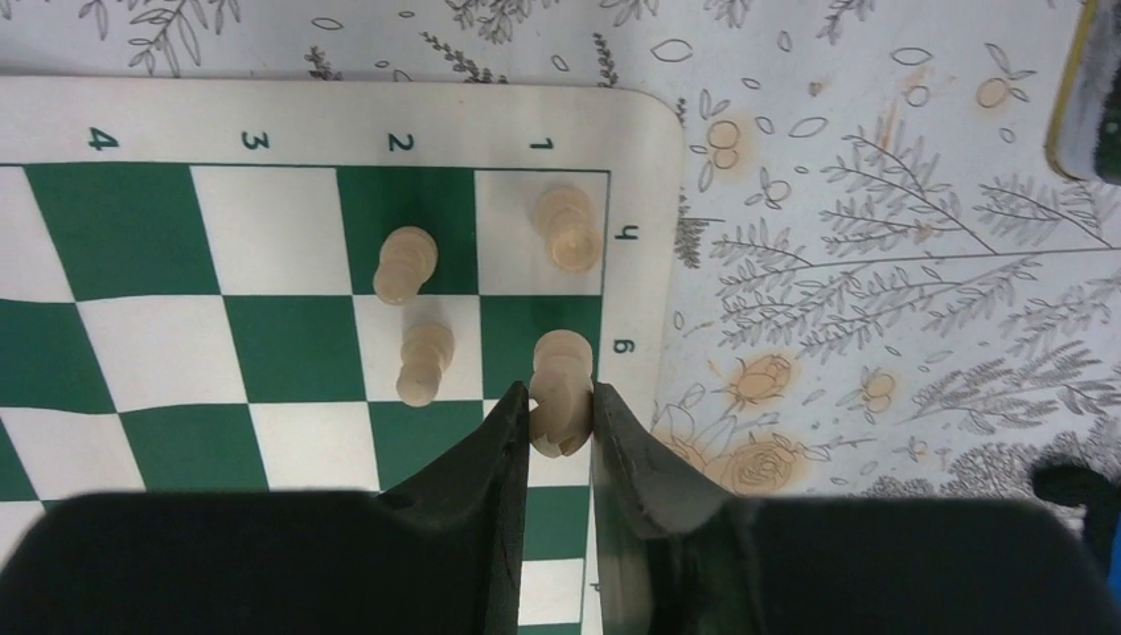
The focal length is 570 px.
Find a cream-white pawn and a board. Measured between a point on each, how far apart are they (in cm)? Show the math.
Cream-white pawn: at (430, 343), depth ≈ 16.9 cm
Board: at (208, 197), depth ≈ 15.1 cm
Gap across the image ≈ 6.8 cm
Depth gap = 16.9 − 15.1 = 1.8 cm
Straight-line distance = √(gap across the image² + depth gap²) = √(6.8² + 1.8²) = 7.0 cm
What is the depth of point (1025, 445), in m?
0.219
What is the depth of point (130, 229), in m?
0.153
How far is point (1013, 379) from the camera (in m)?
0.205
